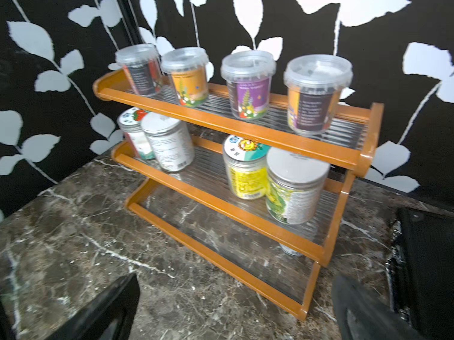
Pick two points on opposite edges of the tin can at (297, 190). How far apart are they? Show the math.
Actual span ≈ 7.1 cm
Edge pixels: (268, 182), (319, 196)
Span in the image = √((319 - 268)² + (196 - 182)²) = 53 px
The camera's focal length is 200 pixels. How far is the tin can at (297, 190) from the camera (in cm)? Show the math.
Depth = focal length × actual span / span in the image = 200 × 7.1 / 53 = 26.8 cm
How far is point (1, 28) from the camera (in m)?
0.525
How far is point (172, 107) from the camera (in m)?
0.328
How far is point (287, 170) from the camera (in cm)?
26.1
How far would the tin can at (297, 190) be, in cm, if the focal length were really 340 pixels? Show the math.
Depth = focal length × actual span / span in the image = 340 × 7.1 / 53 = 45.5 cm
